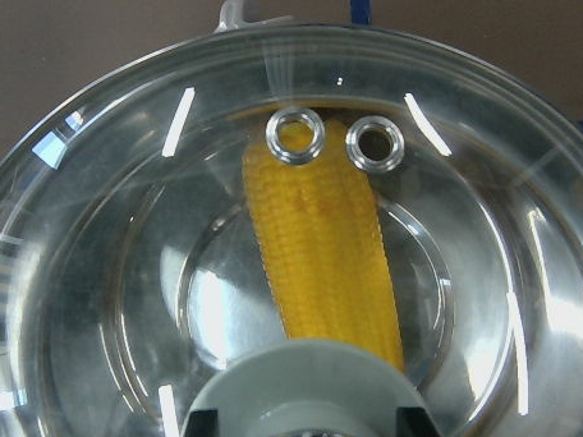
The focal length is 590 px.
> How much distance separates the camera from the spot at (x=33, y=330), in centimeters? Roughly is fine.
21 centimeters
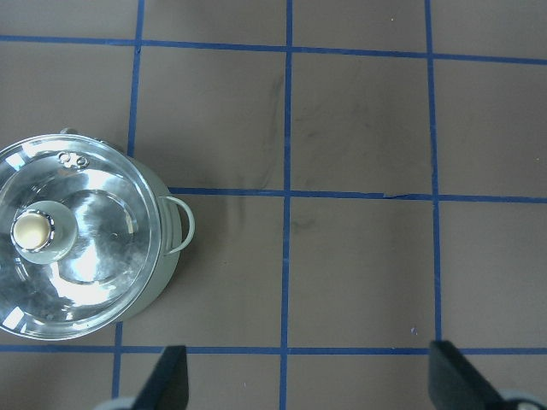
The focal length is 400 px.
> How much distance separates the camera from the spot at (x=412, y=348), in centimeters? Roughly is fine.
60 centimeters
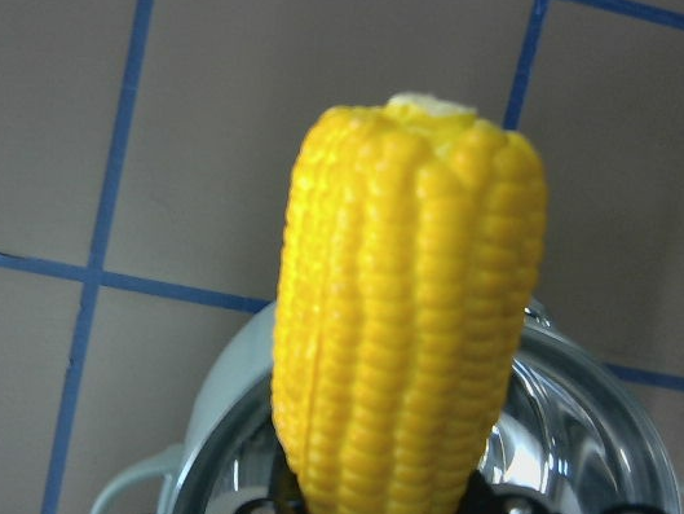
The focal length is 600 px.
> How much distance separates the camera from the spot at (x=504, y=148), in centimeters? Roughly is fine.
10 centimeters
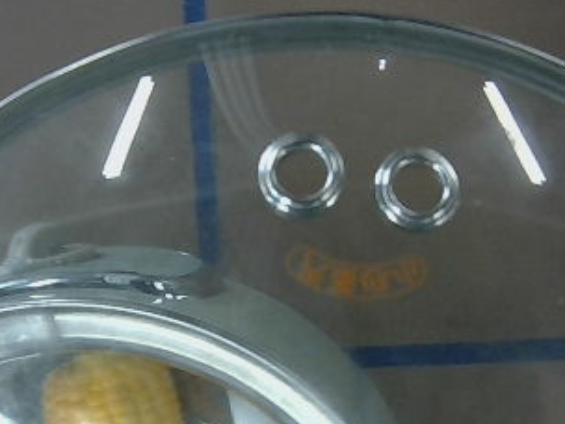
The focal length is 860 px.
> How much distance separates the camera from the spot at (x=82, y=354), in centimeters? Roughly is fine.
25 centimeters
